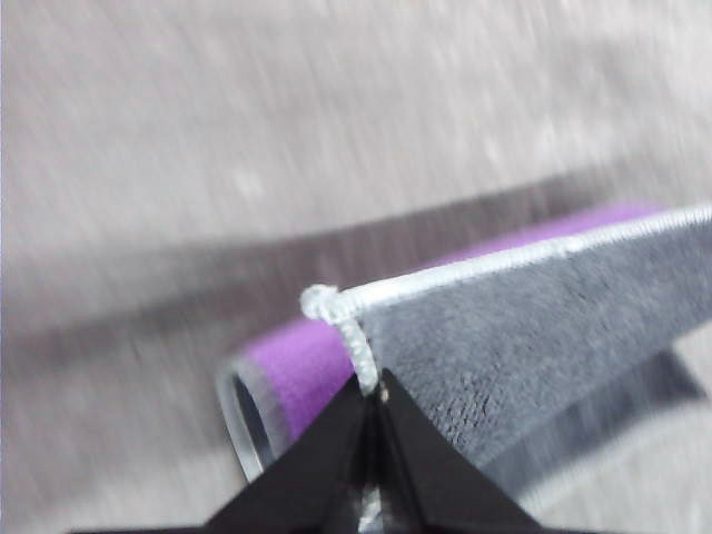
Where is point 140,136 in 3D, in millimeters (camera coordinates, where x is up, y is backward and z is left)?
(44, -171, 77)

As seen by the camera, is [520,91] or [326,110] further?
[520,91]

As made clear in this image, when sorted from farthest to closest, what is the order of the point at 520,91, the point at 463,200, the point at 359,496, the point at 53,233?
the point at 520,91, the point at 463,200, the point at 53,233, the point at 359,496

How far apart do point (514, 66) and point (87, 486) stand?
0.27 m

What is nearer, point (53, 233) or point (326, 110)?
point (53, 233)

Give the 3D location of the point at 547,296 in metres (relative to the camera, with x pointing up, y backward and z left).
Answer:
(-0.012, -0.201, -0.070)

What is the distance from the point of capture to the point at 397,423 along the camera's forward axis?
9.7 cm

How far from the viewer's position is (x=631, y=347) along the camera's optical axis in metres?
0.23

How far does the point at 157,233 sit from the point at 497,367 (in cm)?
12.6

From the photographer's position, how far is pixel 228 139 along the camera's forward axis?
0.609 ft

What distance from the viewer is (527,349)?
192 millimetres

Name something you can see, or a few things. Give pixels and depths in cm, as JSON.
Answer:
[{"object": "table", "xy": [278, 124], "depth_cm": 19.7}]

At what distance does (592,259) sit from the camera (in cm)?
21.7

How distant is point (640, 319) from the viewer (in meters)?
0.24

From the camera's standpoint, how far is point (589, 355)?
0.706 feet

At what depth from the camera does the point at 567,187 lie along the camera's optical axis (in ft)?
0.91

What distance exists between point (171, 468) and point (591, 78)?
0.30 metres

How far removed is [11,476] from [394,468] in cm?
11.5
